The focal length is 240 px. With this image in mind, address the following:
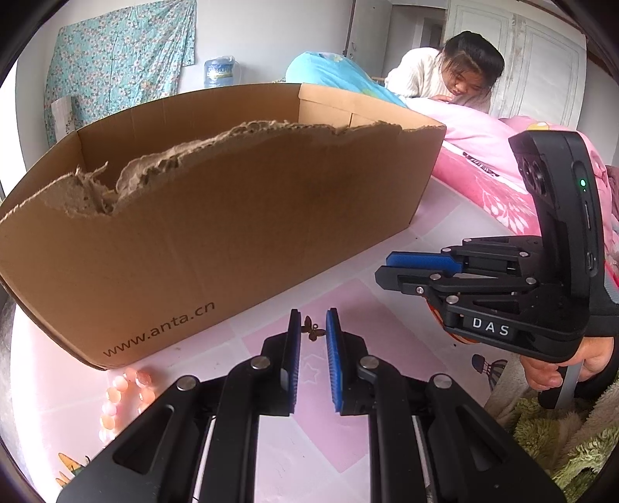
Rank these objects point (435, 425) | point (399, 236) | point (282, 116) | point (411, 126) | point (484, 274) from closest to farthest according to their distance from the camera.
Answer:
point (435, 425) → point (484, 274) → point (411, 126) → point (399, 236) → point (282, 116)

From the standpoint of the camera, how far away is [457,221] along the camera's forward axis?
246 millimetres

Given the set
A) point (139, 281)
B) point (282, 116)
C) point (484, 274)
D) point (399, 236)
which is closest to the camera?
point (139, 281)

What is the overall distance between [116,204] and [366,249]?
7.22 inches

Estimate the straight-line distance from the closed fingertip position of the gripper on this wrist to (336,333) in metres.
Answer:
0.039

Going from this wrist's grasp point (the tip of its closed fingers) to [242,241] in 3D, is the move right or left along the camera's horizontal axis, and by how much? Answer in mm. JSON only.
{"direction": "left", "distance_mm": 31}

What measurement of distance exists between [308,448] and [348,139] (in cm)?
15.4

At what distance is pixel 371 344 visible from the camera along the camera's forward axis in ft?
0.462

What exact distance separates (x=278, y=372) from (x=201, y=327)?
0.079 meters

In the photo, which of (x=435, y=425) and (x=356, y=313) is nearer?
(x=435, y=425)

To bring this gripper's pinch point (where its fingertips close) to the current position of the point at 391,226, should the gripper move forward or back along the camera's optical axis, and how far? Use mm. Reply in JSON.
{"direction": "forward", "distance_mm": 73}

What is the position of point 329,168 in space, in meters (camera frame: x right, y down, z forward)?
(0.009, -0.045, 0.109)

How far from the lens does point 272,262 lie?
0.435 ft

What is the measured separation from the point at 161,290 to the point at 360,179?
121 millimetres

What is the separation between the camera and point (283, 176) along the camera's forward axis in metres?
0.096

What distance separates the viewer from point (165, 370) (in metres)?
0.111

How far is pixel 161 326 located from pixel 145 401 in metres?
0.048

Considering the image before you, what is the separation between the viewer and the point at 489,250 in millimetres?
130

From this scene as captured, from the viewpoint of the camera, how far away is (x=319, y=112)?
0.855 feet

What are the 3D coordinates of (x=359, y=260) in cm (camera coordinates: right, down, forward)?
(4.0, -0.1, 19.3)

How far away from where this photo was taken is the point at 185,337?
0.417 feet

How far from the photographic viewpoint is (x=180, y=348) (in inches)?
4.83

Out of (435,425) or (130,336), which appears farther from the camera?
(130,336)

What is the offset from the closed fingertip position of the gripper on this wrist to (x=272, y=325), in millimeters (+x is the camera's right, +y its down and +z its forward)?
(-23, 5, 13)

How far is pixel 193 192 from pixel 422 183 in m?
0.185

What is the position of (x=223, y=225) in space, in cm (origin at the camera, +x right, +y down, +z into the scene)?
(-3.6, -1.5, 9.4)
